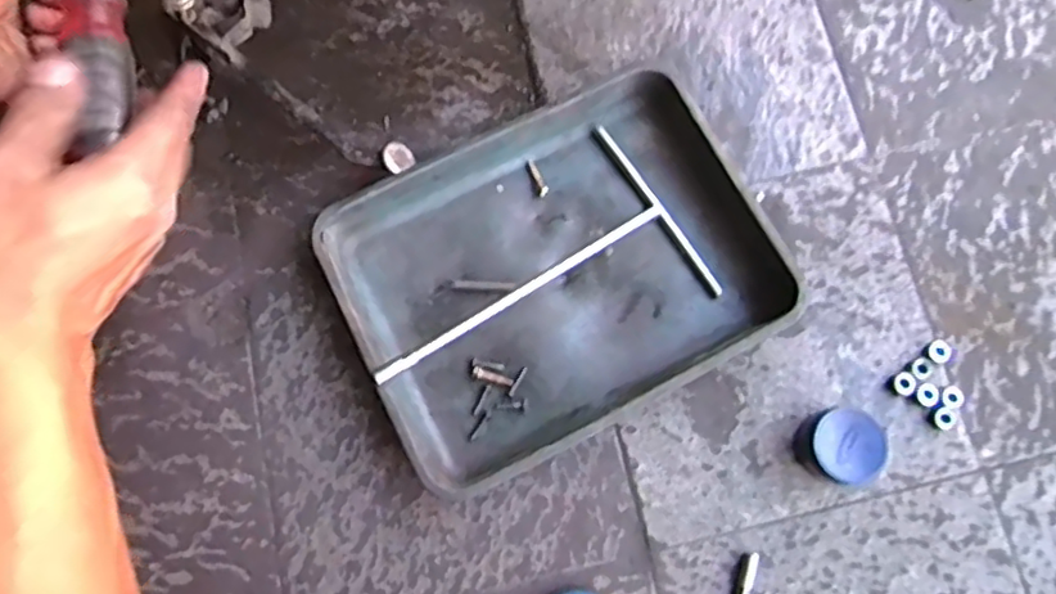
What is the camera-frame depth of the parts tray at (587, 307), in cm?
63.7
